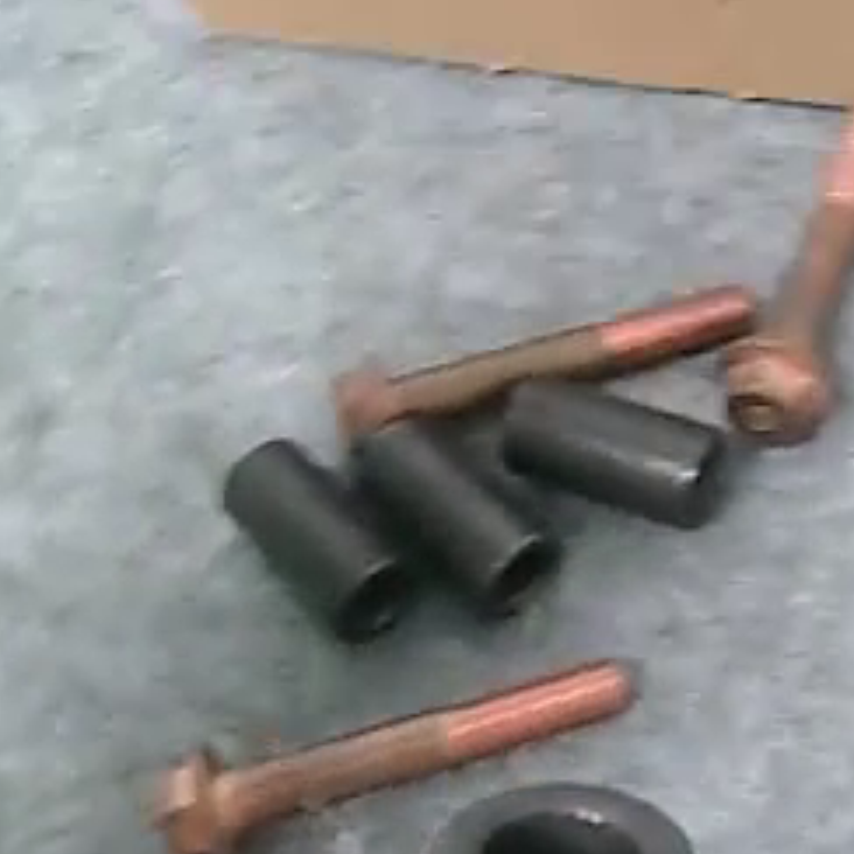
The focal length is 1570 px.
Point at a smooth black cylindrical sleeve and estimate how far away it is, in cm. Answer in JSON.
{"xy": [316, 533], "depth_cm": 25.8}
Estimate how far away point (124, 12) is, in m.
0.341
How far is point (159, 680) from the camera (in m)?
0.269
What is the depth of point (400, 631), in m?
0.267
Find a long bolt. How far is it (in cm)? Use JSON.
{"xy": [215, 806], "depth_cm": 24.1}
